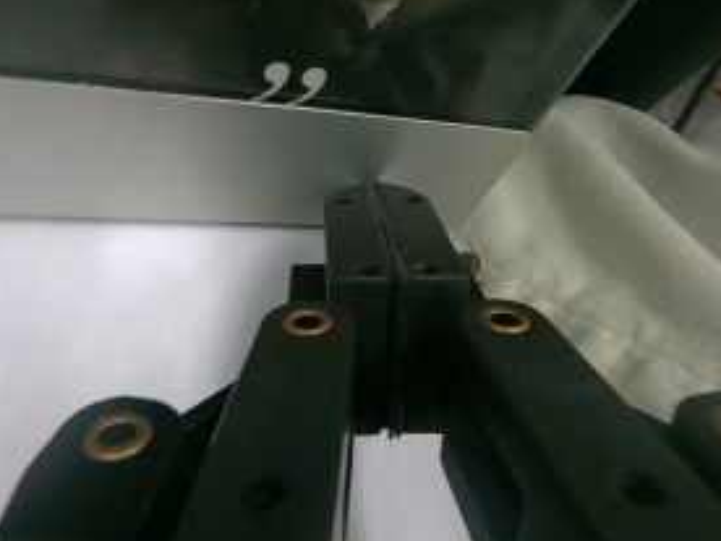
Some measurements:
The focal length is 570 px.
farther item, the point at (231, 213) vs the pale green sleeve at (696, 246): The pale green sleeve at (696, 246)
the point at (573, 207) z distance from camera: 176 mm
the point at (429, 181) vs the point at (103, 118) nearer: The point at (103, 118)
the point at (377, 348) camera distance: 84 mm
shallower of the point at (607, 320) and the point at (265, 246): The point at (265, 246)
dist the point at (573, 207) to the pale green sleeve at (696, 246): 36 mm
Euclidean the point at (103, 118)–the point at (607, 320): 128 mm
